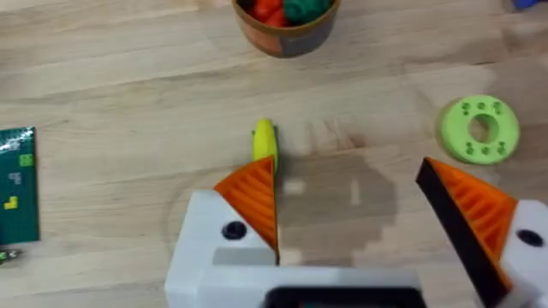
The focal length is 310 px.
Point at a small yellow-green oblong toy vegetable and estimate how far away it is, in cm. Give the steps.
Position in the image: (264, 141)
Edges: (253, 146), (277, 146)
Apparent span = 277 - 253 = 24 px
Physical span ≈ 3.2 cm
Depth = focal length * physical span / apparent span = 310 * 3.2 / 24 = 41.3 cm
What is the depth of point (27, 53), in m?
0.461
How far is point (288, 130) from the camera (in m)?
0.428
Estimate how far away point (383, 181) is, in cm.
41.5
